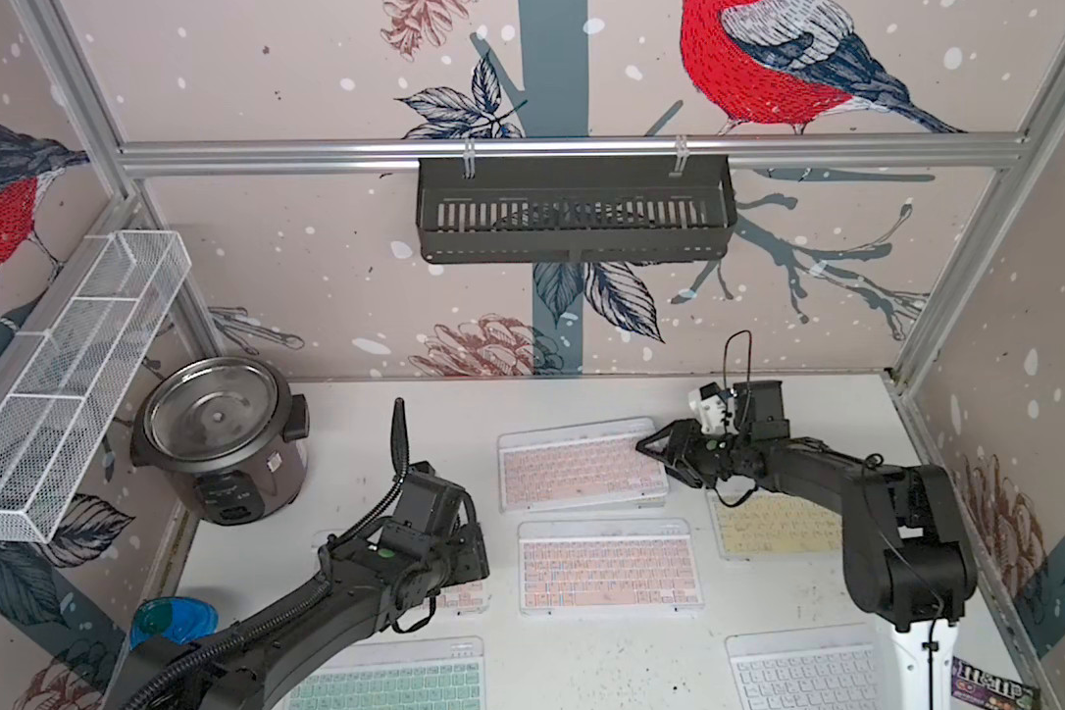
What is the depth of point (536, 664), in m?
0.908
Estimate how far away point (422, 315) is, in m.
1.191
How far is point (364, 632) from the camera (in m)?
0.612
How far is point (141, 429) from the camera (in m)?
0.946
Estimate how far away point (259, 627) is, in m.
0.520
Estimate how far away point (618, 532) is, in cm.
102.9
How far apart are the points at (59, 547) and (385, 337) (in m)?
0.570
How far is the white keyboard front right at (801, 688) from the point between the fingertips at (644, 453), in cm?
38.3
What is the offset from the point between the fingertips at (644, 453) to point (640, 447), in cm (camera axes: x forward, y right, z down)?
-2.8, -1.0, -0.9
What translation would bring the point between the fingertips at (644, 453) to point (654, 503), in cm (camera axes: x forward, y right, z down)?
-1.4, 1.2, 7.4
